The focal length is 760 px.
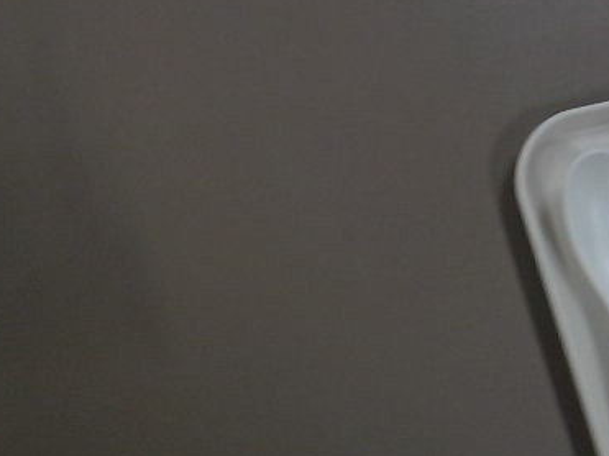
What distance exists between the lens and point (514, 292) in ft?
1.093

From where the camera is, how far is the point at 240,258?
0.335 m

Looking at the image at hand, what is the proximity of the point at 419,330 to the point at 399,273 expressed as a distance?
0.086ft

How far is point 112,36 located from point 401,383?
0.201 meters

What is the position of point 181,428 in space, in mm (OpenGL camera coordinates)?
(-51, -84, -325)

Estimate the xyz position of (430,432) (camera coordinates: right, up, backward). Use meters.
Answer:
(0.054, -0.087, -0.325)

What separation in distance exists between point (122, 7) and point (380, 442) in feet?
0.737

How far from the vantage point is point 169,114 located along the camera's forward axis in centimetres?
34.4

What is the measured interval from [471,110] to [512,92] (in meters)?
0.021

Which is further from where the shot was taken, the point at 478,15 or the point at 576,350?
the point at 478,15

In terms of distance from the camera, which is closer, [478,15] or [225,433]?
[225,433]

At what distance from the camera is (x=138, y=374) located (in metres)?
0.328

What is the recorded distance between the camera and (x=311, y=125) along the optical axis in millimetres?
344

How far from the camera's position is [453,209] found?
0.338 m

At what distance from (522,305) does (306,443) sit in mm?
111

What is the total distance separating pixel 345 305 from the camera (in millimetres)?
332

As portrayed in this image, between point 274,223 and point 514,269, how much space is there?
4.25 inches

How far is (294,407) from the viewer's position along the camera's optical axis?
0.326 metres

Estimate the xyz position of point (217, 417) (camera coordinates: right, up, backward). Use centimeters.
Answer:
(-3.6, -7.9, -32.5)

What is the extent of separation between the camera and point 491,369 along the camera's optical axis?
0.328 meters
